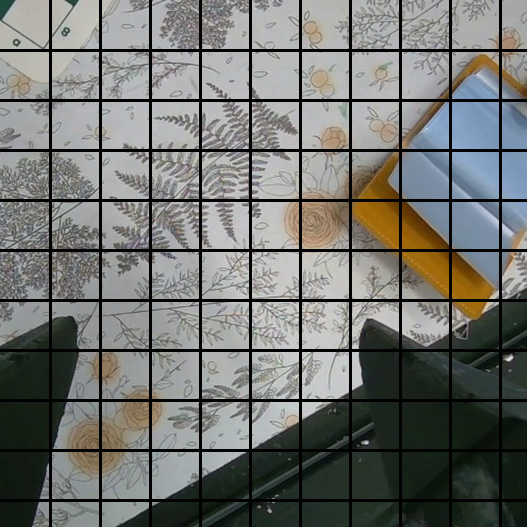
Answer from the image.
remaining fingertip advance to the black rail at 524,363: 74 millimetres
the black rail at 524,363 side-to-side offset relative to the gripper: right: 208 millimetres
